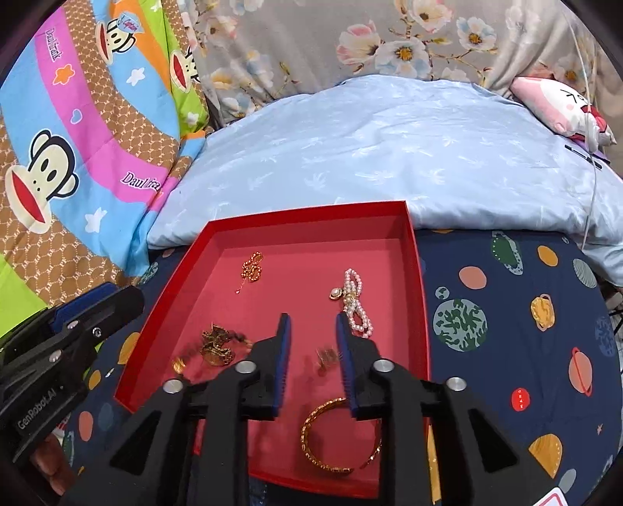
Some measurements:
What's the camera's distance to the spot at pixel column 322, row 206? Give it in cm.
Around 24.6 centimetres
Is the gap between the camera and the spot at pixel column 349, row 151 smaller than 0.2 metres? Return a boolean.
False
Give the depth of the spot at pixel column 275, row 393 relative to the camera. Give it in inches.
Around 2.8 inches
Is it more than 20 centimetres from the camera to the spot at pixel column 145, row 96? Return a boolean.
True
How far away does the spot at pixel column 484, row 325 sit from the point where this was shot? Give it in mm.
Around 163 millimetres
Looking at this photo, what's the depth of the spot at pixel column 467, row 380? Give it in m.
Around 0.138 metres
